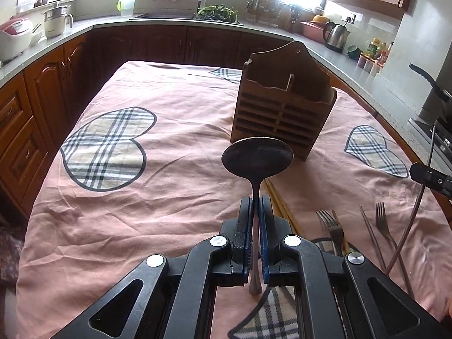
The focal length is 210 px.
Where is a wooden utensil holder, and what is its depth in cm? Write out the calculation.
Position in the image: (282, 111)
Endpoints: (239, 85), (332, 109)
Size in pixels = √((332 - 239)² + (109 - 85)²) = 96 px
True size ≈ 14.6 cm
Depth = focal length · true size / size in pixels = 210 · 14.6 / 96 = 31.9 cm
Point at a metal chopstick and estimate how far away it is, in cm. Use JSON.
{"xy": [369, 227], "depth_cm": 27.1}
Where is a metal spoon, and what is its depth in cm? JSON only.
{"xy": [256, 157], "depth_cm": 9.5}
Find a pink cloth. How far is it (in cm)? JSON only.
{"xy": [163, 163], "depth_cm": 27.8}
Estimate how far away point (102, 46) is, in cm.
100.8
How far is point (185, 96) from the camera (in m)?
0.436
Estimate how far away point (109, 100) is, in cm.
36.2
